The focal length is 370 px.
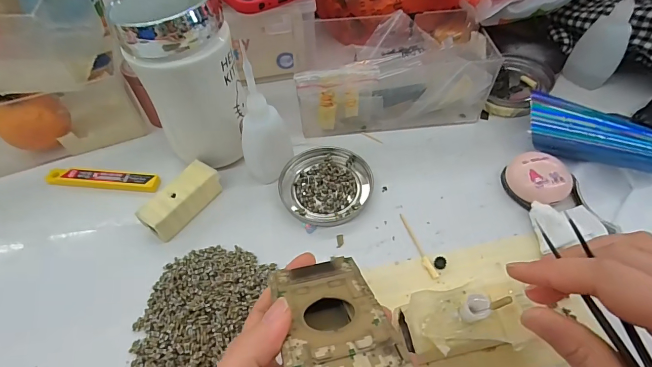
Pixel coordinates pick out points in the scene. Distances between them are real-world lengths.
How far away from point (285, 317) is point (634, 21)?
1.402 ft

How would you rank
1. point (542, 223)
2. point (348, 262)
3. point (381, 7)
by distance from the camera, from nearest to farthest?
point (348, 262) < point (542, 223) < point (381, 7)

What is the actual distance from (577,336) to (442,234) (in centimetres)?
13.3

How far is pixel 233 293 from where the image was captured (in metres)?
0.266

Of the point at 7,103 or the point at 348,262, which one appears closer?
the point at 348,262

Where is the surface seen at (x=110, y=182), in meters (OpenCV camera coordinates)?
(-0.192, 0.000, 0.334)

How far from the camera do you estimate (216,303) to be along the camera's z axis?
0.864 ft

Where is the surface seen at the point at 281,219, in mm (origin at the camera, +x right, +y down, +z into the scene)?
(-36, 30, 308)

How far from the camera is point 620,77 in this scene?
40.2 centimetres

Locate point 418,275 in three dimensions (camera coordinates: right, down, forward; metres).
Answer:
(0.069, 0.068, 0.276)

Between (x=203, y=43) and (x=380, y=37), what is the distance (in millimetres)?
179

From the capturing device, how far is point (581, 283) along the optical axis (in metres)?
0.169

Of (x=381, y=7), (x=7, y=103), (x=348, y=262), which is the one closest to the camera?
(x=348, y=262)

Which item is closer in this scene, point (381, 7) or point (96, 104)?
point (96, 104)

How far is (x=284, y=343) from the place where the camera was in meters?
0.163

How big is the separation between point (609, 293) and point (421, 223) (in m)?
0.150

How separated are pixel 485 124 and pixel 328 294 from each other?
0.863 feet

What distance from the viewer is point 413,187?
1.069 feet

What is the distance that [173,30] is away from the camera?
0.830ft

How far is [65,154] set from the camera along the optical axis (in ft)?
1.195

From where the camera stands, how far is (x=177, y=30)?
0.254m

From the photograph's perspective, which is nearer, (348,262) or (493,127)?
(348,262)

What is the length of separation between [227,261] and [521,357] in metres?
0.211
